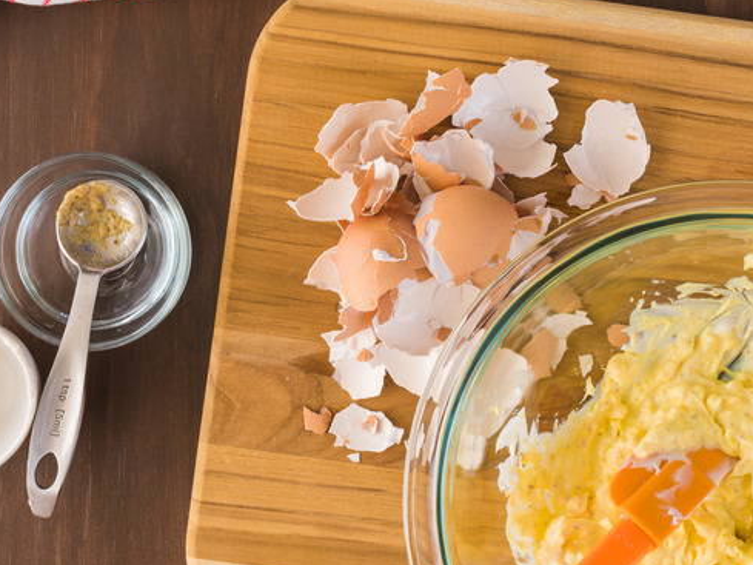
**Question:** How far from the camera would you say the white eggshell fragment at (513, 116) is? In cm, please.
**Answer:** It's 45.3 cm away.

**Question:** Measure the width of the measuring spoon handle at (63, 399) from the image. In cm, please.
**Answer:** About 1.4 cm across.

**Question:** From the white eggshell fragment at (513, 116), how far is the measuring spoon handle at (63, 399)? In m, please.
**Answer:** It's about 0.178 m.

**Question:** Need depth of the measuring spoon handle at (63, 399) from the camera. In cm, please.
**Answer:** 46.2 cm, roughly.

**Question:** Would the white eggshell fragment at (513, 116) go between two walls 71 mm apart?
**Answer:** yes

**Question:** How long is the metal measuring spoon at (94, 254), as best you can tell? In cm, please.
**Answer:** About 11.7 cm.

